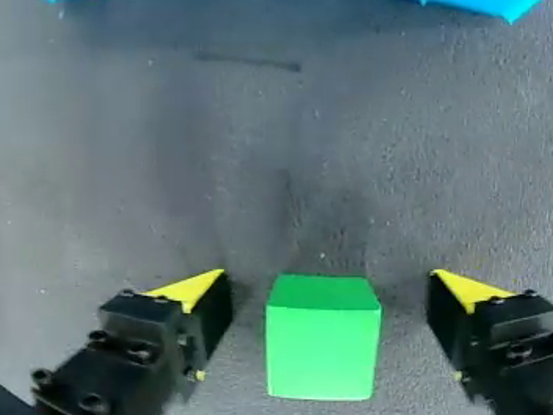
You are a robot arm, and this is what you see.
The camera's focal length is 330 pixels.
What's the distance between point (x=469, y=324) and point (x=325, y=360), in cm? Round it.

roughly 4 cm

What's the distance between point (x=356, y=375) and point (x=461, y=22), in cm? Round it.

roughly 12 cm

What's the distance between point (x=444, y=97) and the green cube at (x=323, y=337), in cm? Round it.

roughly 8 cm

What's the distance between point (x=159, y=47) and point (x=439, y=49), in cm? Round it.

roughly 10 cm

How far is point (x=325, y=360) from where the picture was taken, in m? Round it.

I'd estimate 0.08 m.

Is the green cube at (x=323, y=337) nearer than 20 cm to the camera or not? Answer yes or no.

Yes.

